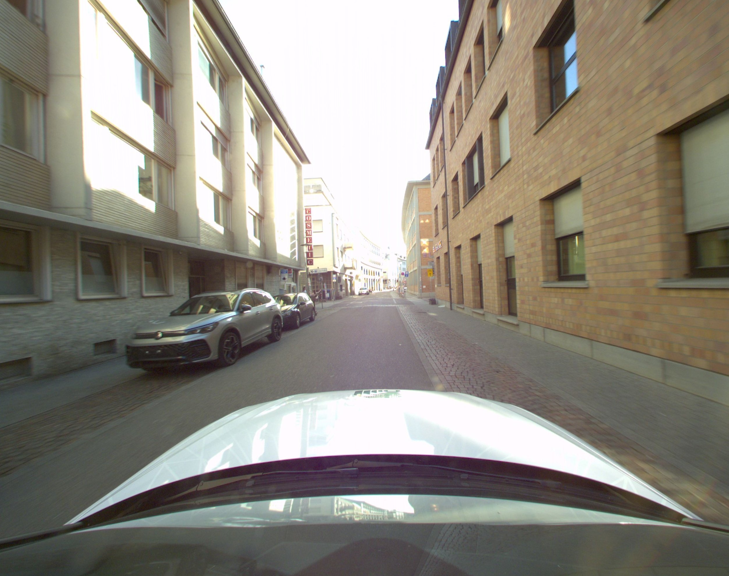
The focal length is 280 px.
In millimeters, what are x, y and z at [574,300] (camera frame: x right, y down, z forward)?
(4368, 245, 5744)

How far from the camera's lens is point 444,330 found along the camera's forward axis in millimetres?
9607

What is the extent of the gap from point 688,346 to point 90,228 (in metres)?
10.7

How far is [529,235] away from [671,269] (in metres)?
3.73

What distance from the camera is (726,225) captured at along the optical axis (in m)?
3.27

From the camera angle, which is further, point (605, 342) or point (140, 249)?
point (140, 249)

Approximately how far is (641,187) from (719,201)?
0.86 m

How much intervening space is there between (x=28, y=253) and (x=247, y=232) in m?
7.74

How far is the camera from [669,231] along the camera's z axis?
153 inches

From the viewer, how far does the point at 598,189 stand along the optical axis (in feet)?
16.1

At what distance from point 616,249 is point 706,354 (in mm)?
1909

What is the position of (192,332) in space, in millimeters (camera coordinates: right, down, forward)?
(-3274, 829, 5539)

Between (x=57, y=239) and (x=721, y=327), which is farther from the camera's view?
(x=57, y=239)

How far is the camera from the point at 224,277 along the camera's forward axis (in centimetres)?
1294

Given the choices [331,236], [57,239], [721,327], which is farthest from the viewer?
[331,236]

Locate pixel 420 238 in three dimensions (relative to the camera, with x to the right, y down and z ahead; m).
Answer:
(6.84, -5.92, 33.91)

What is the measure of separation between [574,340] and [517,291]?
2669 mm

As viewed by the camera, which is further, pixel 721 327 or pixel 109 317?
pixel 109 317

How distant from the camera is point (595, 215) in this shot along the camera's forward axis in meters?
5.00

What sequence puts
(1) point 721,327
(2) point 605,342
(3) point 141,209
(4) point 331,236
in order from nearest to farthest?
(1) point 721,327 → (2) point 605,342 → (3) point 141,209 → (4) point 331,236

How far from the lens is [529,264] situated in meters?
7.50

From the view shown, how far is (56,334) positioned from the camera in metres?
6.13

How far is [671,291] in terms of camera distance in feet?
12.3
